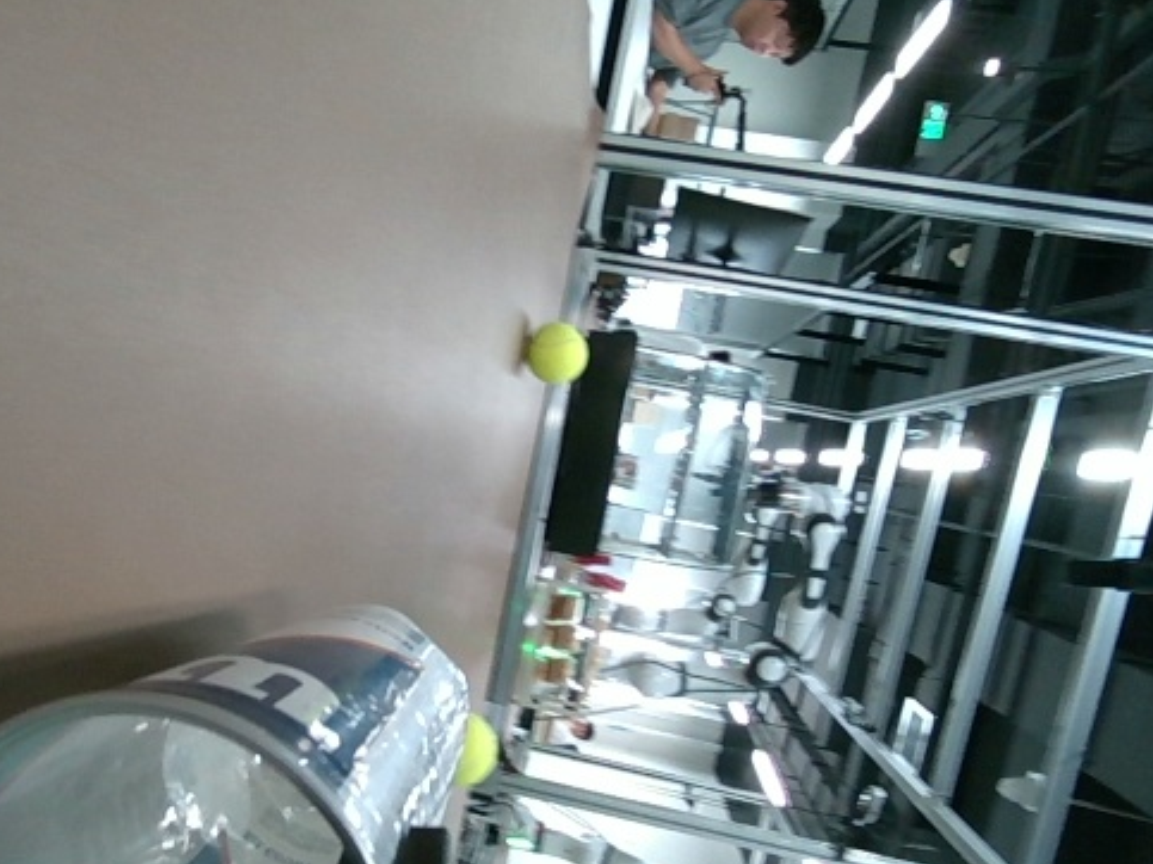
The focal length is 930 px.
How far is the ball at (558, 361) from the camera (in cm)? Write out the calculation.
Actual span ~ 6.4 cm
Opposite edges: (558, 323), (558, 383)
Span in pixels = 383 - 323 = 60 px
Depth = focal length * actual span / span in pixels = 930 * 6.4 / 60 = 99.2 cm
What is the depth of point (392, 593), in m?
0.576
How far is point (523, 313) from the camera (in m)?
0.965
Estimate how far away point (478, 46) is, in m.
0.510
